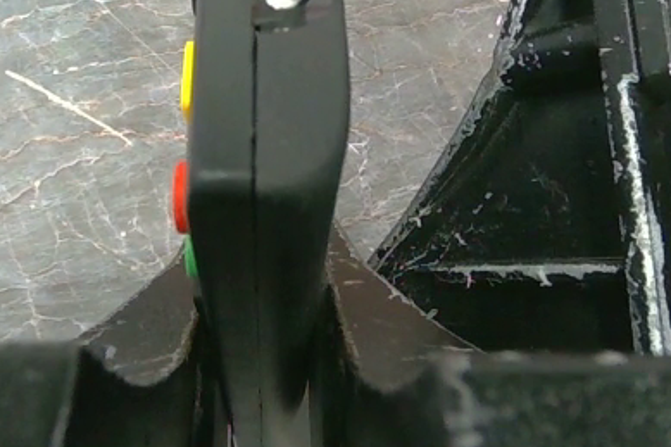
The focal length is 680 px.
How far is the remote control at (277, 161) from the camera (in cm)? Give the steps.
Physical size ≈ 1.4 cm
Edges: (187, 156), (342, 165)
Apparent size = sqrt((342 - 187)^2 + (165 - 156)^2) = 155 px
Distance from the camera = focal length * physical size / apparent size = 680 * 1.4 / 155 = 6.1 cm
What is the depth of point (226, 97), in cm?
6.0
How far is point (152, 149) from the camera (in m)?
0.274
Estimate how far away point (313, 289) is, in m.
0.073
